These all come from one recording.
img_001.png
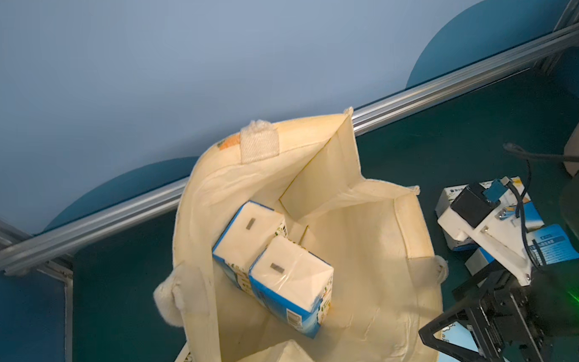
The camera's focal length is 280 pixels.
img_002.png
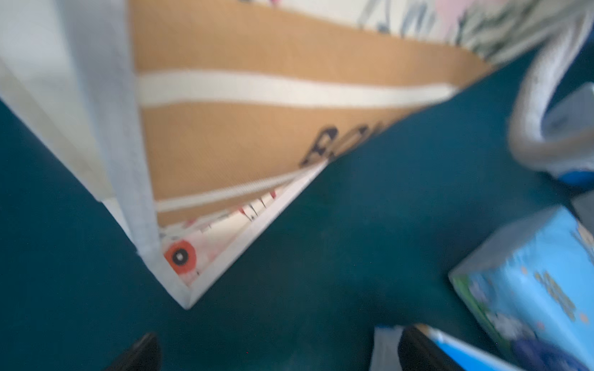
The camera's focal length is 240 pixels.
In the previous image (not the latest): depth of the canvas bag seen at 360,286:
397 mm
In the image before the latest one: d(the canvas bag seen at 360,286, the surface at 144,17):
425 mm
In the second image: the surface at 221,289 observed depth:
171 mm
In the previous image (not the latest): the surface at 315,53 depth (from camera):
482 mm
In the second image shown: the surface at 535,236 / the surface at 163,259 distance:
272 mm
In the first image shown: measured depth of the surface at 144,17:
375 mm
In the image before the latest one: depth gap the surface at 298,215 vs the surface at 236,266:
85 mm
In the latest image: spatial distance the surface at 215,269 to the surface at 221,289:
14 mm
